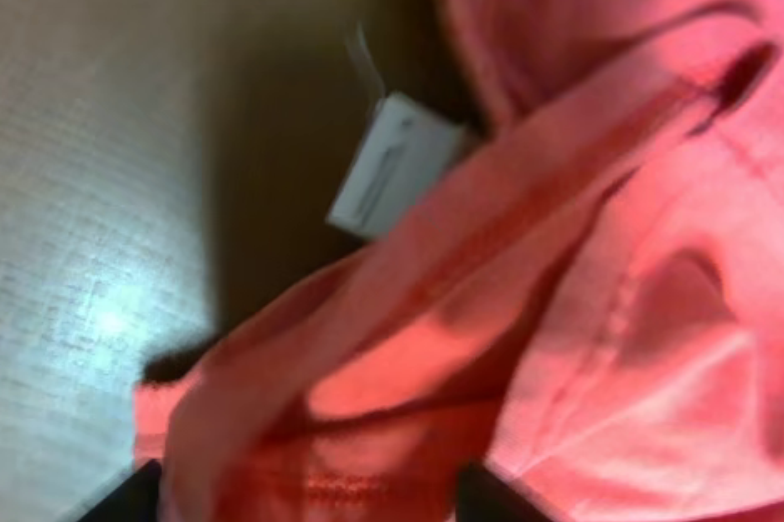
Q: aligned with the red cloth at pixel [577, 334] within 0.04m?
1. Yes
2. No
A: 2
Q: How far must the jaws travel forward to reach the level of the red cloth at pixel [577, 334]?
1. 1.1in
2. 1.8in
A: 1
